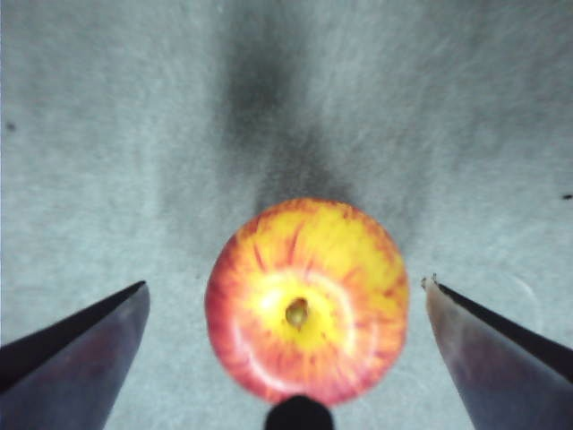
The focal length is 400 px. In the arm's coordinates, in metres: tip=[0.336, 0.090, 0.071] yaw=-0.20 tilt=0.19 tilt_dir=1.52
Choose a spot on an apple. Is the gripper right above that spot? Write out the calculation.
Apple: pixel (306, 302)
Where the gripper would land: (293, 291)
Gap right in the image ≈ 0.004 m
Gap up in the image ≈ 0.000 m
Image right, in the arm's axes = (cos(yaw), sin(yaw)) = (cos(-0.20), sin(-0.20)) = (0.980, -0.199)
Image up, in the arm's axes = (-sin(yaw), cos(yaw)) = (0.199, 0.980)
Move = gap right × image right + gap up × image up = 0.004 × (0.980, -0.199) + 0.000 × (0.199, 0.980) = (0.004, -0.001) m
Goal = tip + move = (0.336, 0.090) + (0.004, -0.001) = (0.340, 0.089) m
Distance to move = √(0.004² + (-0.001)²) = 0.004 m
Lined up (within 0.02 m)? 0.004 < 0.02, so yes
